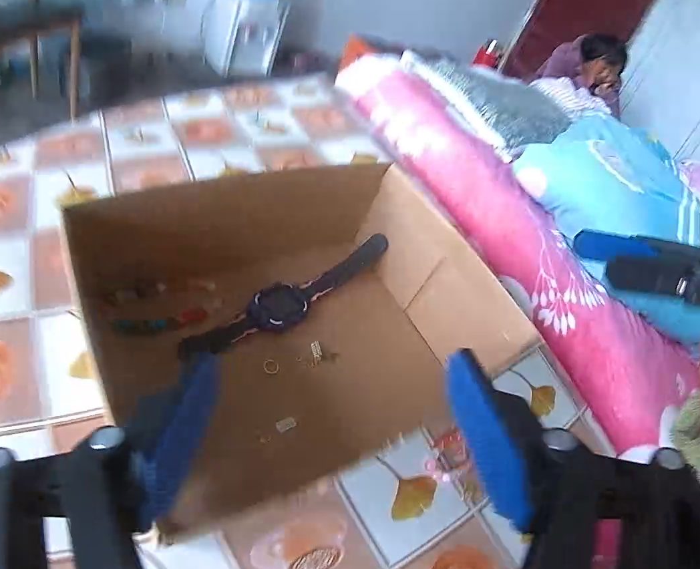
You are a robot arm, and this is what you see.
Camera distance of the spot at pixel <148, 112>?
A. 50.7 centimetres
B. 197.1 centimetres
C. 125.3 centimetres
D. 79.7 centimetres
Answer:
A
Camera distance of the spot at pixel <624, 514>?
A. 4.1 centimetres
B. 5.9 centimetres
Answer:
B
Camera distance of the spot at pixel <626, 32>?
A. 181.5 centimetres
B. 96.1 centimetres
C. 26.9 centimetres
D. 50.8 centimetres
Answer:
A
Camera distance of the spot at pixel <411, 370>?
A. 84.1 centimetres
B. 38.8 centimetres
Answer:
B
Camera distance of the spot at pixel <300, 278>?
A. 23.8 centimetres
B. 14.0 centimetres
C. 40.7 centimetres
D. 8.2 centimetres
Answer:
C
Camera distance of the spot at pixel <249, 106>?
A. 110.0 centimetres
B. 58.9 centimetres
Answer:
B
